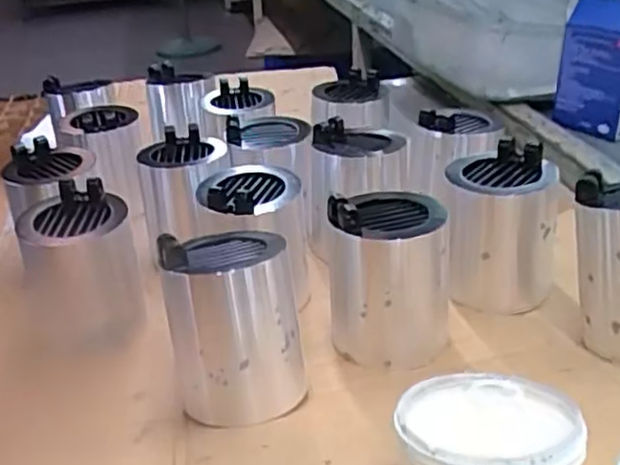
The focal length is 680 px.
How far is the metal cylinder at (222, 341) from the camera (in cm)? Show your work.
Edge pixels: (220, 233), (247, 426)
Actual size ≈ 13.7 cm
Size in the image = sqrt((247 - 220)^2 + (426 - 233)^2) = 195 px
Distance from the camera = focal length * actual size / size in the image = 680 * 13.7 / 195 = 47.8 cm
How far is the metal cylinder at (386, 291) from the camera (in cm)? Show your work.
Edge pixels: (386, 191), (386, 367)
Actual size ≈ 13.2 cm
Size in the image = 367 - 191 = 176 px
Distance from the camera = focal length * actual size / size in the image = 680 * 13.2 / 176 = 51.0 cm
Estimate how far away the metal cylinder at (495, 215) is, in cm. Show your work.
Edge pixels: (501, 139), (501, 314)
Actual size ≈ 14.8 cm
Size in the image = 314 - 139 = 175 px
Distance from the camera = focal length * actual size / size in the image = 680 * 14.8 / 175 = 57.5 cm
